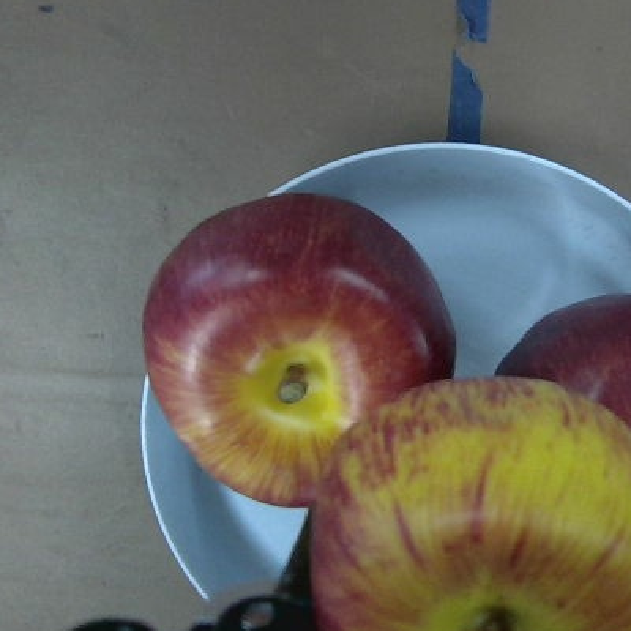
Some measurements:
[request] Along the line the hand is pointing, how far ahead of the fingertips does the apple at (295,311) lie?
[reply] 0.5 centimetres
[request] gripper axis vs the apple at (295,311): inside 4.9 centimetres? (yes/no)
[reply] No
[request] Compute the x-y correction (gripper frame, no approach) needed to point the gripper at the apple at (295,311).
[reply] 3.9 centimetres left and 4.9 centimetres up
